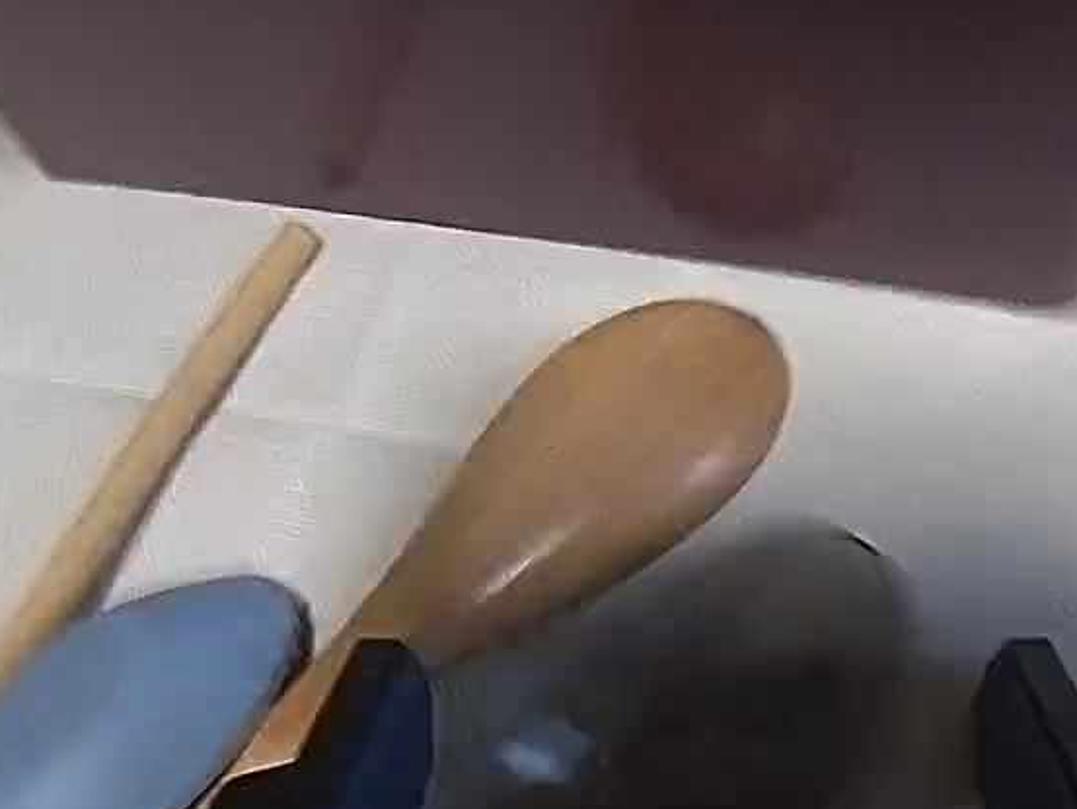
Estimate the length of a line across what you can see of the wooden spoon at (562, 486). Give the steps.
True size ≈ 7.9 cm
Edge pixels: (271, 705), (768, 332)
Apparent size = sqrt((768 - 271)^2 + (705 - 332)^2) = 621 px
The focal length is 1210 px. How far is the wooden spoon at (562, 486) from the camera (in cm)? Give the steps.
Distance from the camera = focal length * true size / apparent size = 1210 * 7.9 / 621 = 15.4 cm
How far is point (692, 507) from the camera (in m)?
0.145
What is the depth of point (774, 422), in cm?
15.2
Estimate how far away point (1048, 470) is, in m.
0.146
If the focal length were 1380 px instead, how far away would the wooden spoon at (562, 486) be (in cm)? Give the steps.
Distance from the camera = focal length * true size / apparent size = 1380 * 7.9 / 621 = 17.6 cm
